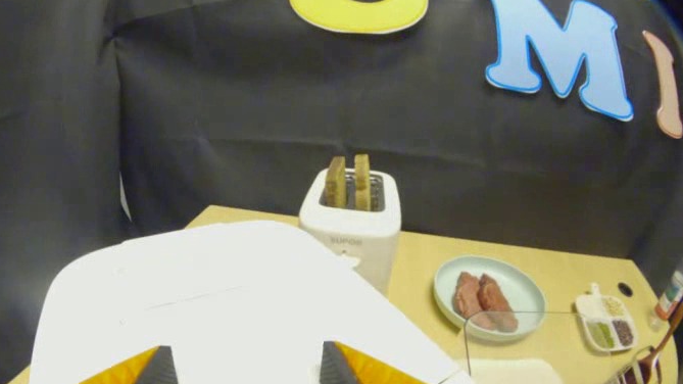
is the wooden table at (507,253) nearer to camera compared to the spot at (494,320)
No

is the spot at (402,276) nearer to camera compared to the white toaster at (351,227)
No

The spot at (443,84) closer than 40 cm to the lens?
No

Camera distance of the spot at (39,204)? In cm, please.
52 cm

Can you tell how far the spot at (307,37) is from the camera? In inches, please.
24 in

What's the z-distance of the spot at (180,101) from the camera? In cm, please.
70 cm

